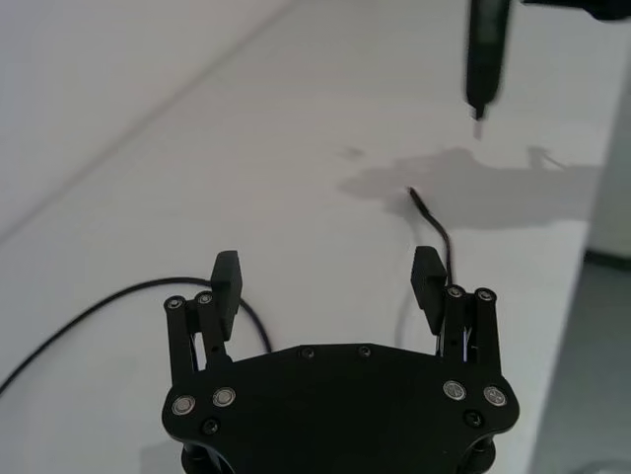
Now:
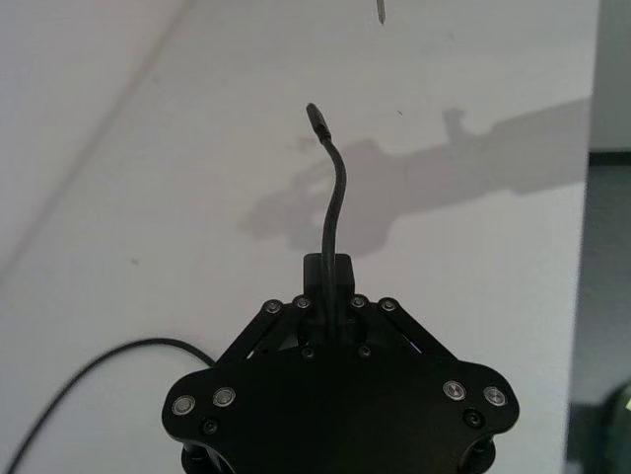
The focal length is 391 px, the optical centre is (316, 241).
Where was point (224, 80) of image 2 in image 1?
[289, 90]
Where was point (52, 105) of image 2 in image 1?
[134, 73]
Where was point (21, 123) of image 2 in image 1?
[104, 80]
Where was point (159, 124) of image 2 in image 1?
[222, 113]
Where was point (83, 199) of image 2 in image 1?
[138, 158]
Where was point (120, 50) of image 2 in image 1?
[201, 45]
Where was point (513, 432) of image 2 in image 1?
hidden
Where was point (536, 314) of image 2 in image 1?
[536, 321]
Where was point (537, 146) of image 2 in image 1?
[556, 196]
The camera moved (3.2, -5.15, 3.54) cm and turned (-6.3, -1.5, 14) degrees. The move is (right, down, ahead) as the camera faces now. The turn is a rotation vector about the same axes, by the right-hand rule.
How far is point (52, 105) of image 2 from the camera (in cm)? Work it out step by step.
Match in image 1: (134, 73)
Lens distortion: small
Corrected for the turn = (134, 73) rotated by (6.3, 1.5, -14) degrees = (96, 73)
Disparity in x = 96 - 52 = 44 px
Pixels from centre = 96 - 316 = -220 px
Depth = (focal length * move right - pixels from centre * move ahead) / disparity = (391 * 3.2 - (-220) * 3.54) / 44 = (1251.2 - (-778.8)) / 44 = 2030 / 44 = 46.1 cm
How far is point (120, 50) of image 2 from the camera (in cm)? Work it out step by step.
Match in image 1: (201, 45)
Lens distortion: small
Corrected for the turn = (201, 45) rotated by (6.3, 1.5, -14) degrees = (154, 26)
Disparity in x = 154 - 120 = 34 px
Pixels from centre = 154 - 316 = -162 px
Depth = (focal length * move right - pixels from centre * move ahead) / disparity = (391 * 3.2 - (-162) * 3.54) / 34 = (1251.2 - (-573.48)) / 34 = 1824.68 / 34 = 53.7 cm
